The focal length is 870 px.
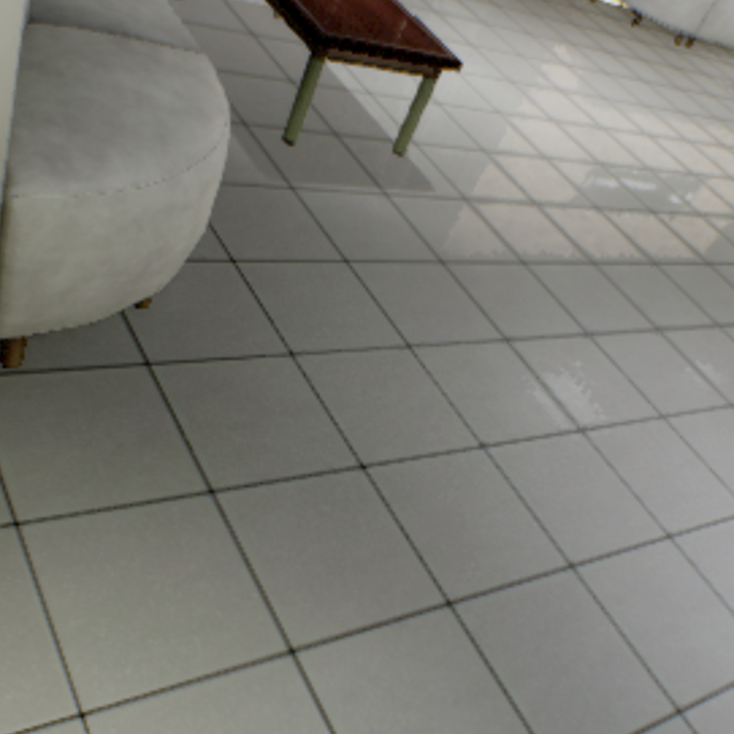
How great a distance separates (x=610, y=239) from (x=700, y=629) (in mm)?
2538

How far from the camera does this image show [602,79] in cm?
705

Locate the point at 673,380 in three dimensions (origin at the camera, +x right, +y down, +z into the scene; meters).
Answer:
(1.32, 0.07, 3.75)

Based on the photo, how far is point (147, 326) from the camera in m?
2.71

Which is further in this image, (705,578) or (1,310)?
(705,578)

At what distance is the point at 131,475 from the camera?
7.34 feet

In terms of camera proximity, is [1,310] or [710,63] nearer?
[1,310]

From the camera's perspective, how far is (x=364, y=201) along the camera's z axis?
390 centimetres

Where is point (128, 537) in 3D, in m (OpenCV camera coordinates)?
(-0.58, 0.42, 2.09)

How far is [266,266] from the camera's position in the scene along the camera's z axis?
321cm

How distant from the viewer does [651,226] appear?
504 cm

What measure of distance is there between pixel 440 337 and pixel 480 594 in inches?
46.6

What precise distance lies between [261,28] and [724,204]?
3.21m

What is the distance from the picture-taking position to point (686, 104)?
753cm

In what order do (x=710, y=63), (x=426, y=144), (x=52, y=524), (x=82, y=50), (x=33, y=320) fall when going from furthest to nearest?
1. (x=710, y=63)
2. (x=426, y=144)
3. (x=82, y=50)
4. (x=33, y=320)
5. (x=52, y=524)

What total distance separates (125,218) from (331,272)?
1237 millimetres

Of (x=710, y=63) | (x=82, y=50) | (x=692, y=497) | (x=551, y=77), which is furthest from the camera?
(x=710, y=63)

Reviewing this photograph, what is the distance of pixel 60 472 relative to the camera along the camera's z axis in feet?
7.08

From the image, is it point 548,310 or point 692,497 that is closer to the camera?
point 692,497

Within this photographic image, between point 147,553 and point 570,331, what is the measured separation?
7.37 ft

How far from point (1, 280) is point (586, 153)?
4.29 metres

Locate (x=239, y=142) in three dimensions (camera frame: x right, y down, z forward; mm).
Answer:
(-557, -969, 3869)

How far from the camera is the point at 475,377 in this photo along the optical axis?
3183 millimetres
